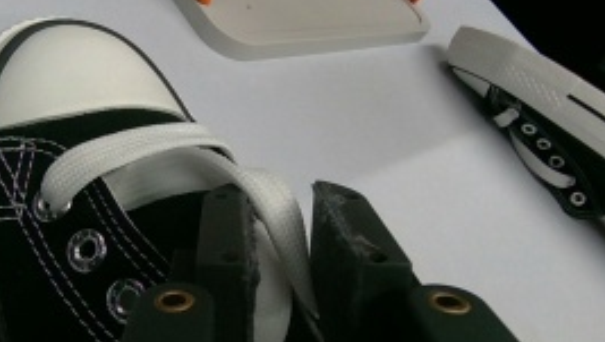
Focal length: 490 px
nearer item, the spot at (3,225) vs the spot at (422,137): the spot at (3,225)
nearer item, the spot at (152,306) vs the spot at (567,198): the spot at (152,306)
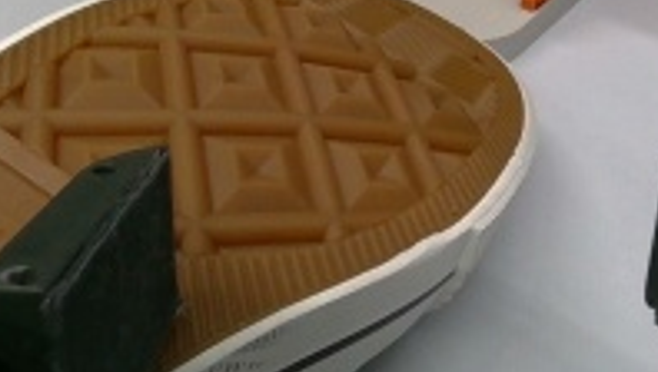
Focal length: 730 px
nearer item, the spot at (437,101) vs the spot at (536,61): the spot at (437,101)
nearer item, the spot at (310,217) vs the spot at (603,61): the spot at (310,217)
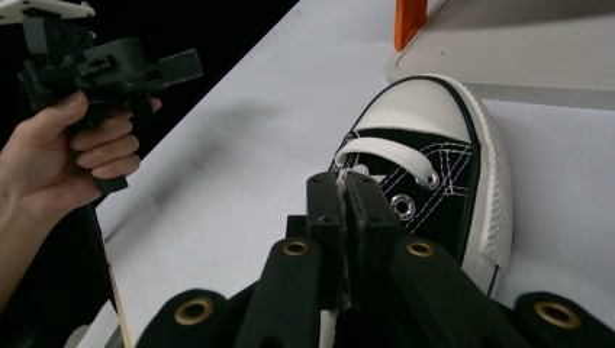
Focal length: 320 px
nearer item, the spot at (321,200) vs the spot at (269,77): the spot at (321,200)
nearer item, the spot at (231,241) vs the spot at (586,260): the spot at (586,260)
